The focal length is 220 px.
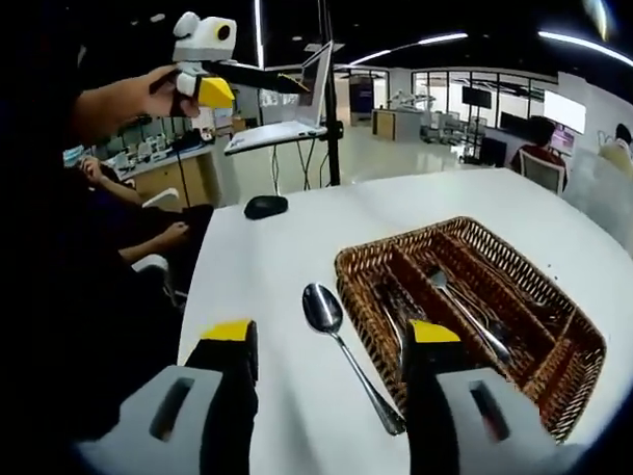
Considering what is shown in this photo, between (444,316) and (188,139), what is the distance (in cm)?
236.8

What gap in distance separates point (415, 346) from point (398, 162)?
12.238ft

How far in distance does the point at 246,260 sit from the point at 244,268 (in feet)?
0.069

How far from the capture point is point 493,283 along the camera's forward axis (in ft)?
0.674

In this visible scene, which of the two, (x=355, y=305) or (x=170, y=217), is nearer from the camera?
(x=355, y=305)

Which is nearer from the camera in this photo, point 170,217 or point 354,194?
point 354,194

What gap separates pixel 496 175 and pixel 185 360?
1.036 m

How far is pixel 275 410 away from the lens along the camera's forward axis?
0.157 m

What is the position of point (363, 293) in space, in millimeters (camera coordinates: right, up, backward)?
(59, -72, -270)

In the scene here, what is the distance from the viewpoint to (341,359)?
204mm

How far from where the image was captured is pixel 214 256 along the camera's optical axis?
0.369 m

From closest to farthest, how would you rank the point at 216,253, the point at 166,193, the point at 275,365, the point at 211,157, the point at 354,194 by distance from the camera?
the point at 275,365, the point at 216,253, the point at 354,194, the point at 166,193, the point at 211,157

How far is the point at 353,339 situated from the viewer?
8.75 inches

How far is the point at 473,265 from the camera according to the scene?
23.7cm

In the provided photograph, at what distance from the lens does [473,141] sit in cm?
359.6

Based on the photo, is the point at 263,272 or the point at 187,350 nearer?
the point at 187,350

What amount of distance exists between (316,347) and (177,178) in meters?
2.011

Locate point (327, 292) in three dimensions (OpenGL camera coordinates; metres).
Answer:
(0.014, -0.067, -0.261)

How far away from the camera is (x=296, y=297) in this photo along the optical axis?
281 mm

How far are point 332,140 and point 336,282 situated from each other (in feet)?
1.848

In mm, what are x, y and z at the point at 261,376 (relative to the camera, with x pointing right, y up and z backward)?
(-58, -144, -188)

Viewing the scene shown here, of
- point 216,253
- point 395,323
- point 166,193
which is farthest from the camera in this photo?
point 166,193

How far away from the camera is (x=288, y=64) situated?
4964mm
